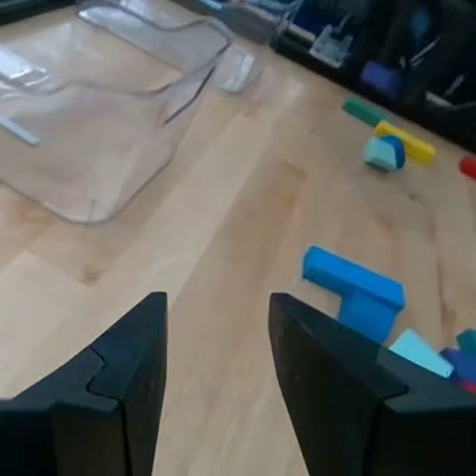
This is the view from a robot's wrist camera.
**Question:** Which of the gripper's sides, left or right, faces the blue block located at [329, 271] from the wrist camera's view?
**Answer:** Right

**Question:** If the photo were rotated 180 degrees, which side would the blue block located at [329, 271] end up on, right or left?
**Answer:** Left

